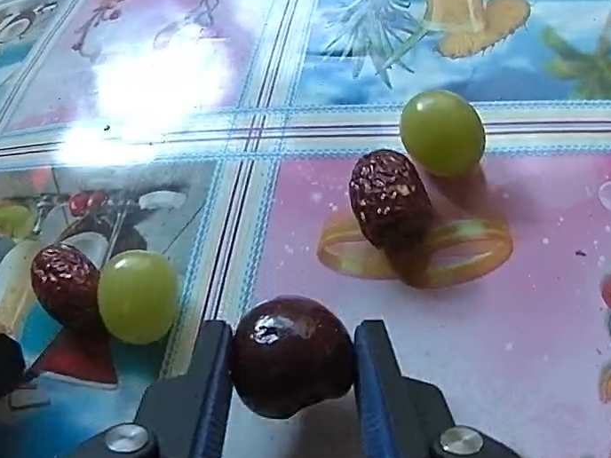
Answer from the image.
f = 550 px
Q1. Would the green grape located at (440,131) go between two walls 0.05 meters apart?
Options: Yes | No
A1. Yes

